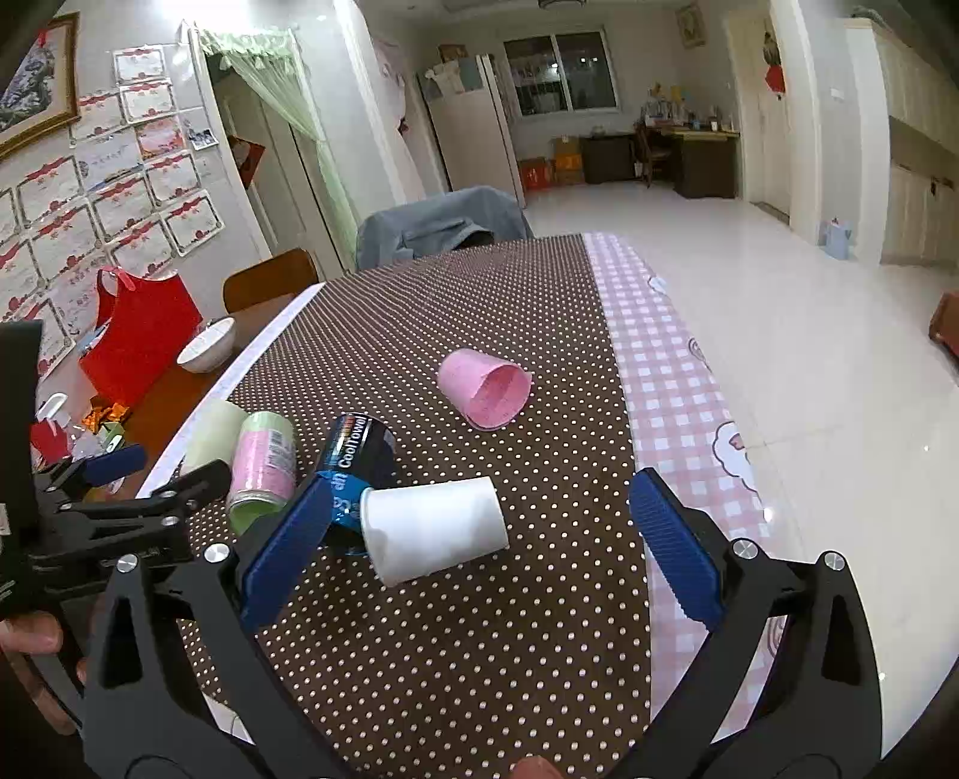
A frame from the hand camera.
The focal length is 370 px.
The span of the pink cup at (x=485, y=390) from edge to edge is 3.4 in.
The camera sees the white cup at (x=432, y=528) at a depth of 8.4 in.
